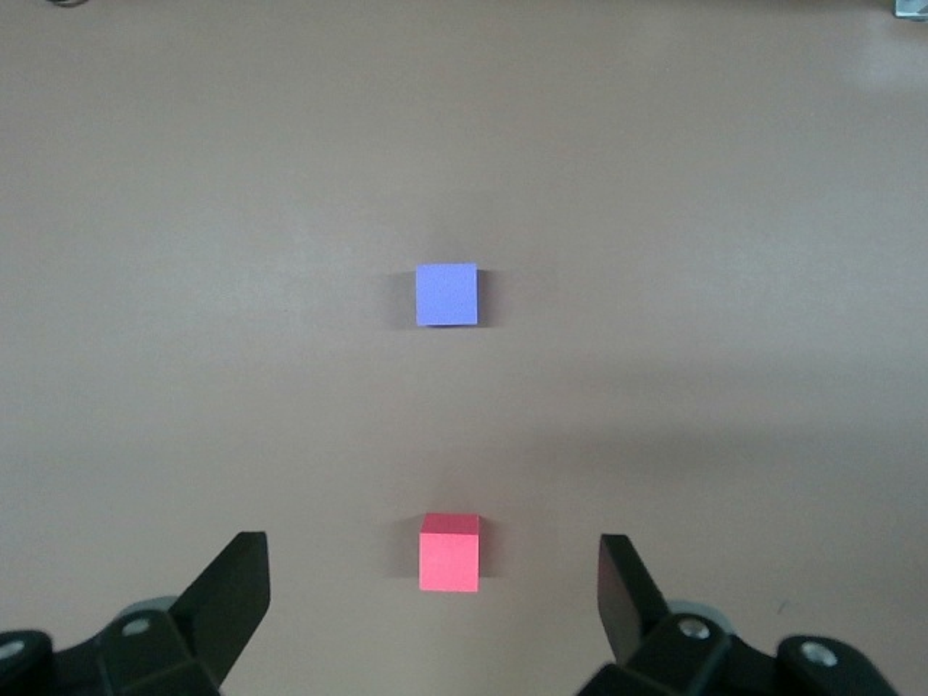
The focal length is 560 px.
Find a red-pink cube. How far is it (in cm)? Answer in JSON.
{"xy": [451, 553], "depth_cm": 58.1}
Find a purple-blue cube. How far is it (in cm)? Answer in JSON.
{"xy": [448, 293], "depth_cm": 56.0}
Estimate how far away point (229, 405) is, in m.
0.630
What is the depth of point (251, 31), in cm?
60.6
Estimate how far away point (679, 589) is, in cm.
63.4
